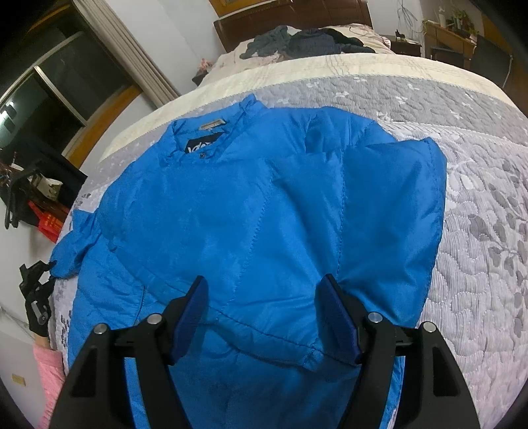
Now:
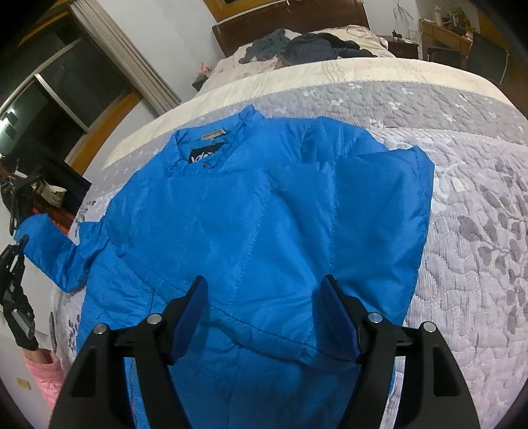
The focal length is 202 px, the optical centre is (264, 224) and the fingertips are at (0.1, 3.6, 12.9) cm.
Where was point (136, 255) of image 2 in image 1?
[129, 250]
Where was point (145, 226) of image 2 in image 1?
[138, 219]
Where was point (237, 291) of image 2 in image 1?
[237, 291]
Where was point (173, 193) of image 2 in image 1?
[168, 185]
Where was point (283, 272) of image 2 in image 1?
[288, 272]
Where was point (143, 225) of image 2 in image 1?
[136, 218]
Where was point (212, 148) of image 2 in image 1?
[210, 138]
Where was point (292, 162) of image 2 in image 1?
[296, 152]
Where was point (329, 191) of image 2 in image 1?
[337, 185]
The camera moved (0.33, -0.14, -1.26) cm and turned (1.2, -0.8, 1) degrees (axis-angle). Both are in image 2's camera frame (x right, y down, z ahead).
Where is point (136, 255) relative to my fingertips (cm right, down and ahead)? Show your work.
Match in image 1: (129, 250)
Lens distortion: too large to triangulate
Estimated depth ≈ 22.4 cm
Right of the camera ≈ -16.6 cm
Down from the camera ≈ 4.0 cm
Offset = (right, down, depth) - fingertips = (-16.6, 4.0, 22.4) - (0.1, 3.6, 12.9) = (-16.7, 0.4, 9.5) cm
Between the fingers? no
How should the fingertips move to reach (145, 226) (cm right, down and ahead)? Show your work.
Match in image 1: (138, 219)
Lens distortion: too large to triangulate
Estimated depth ≈ 23.6 cm
Right of the camera ≈ -15.8 cm
Down from the camera ≈ 0.2 cm
Offset = (right, down, depth) - fingertips = (-15.8, 0.2, 23.6) - (0.1, 3.6, 12.9) = (-15.9, -3.4, 10.7) cm
Between the fingers? no
